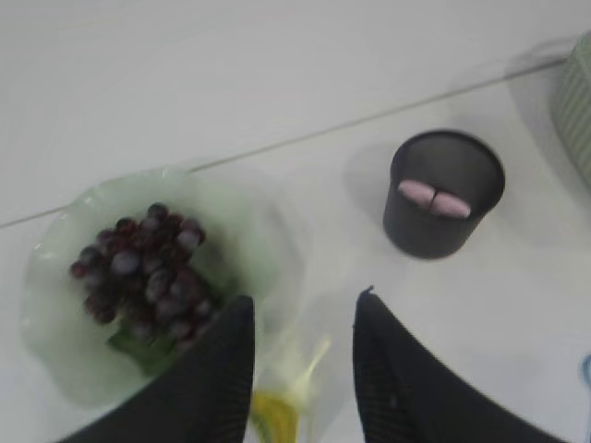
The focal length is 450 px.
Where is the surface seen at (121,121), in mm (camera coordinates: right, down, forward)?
(-194, -95, 508)

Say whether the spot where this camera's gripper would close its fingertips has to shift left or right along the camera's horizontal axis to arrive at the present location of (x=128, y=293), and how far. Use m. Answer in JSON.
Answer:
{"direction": "left", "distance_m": 0.140}

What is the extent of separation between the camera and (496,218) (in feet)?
1.389

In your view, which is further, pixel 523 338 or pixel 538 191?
pixel 538 191

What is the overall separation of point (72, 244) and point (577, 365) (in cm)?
44.6

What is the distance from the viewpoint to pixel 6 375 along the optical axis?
1.364 feet

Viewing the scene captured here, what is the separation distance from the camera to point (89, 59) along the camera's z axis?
21.52 inches

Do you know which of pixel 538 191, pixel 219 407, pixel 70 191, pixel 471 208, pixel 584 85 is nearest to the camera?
pixel 219 407

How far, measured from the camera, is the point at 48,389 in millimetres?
407

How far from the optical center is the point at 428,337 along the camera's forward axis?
390mm

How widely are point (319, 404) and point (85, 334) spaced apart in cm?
21.0

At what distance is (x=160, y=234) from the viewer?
378 mm

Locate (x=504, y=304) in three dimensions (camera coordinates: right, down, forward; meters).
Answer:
(0.180, 0.084, 0.394)

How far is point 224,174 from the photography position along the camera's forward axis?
0.469m

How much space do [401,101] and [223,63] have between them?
0.206 m

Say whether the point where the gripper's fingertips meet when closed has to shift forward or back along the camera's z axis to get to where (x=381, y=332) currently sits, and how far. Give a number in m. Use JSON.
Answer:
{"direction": "back", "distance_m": 0.025}

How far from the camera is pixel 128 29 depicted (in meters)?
0.559

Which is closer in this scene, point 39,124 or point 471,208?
point 471,208

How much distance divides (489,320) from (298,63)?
33.2cm

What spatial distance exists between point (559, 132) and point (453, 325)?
22.2 centimetres

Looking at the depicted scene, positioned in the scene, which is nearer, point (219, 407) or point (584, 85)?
point (219, 407)

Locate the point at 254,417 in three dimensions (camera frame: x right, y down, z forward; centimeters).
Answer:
(-3.3, 16.9, 36.7)

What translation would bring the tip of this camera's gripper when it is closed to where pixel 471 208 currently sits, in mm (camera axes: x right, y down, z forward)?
(136, -31, 240)

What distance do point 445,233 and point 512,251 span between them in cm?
9.6

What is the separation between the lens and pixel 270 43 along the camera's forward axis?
0.532m

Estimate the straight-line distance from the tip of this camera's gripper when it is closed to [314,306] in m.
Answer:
0.296

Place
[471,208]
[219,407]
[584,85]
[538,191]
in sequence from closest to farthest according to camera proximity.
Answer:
[219,407]
[471,208]
[584,85]
[538,191]
